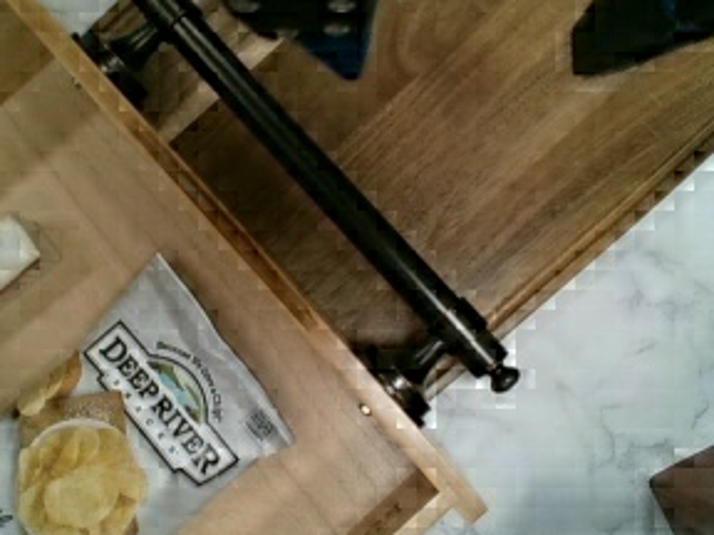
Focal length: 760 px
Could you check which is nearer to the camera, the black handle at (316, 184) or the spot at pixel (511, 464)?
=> black handle at (316, 184)
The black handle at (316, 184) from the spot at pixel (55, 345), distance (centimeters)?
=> 18.6
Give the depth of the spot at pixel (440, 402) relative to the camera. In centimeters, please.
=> 46.3
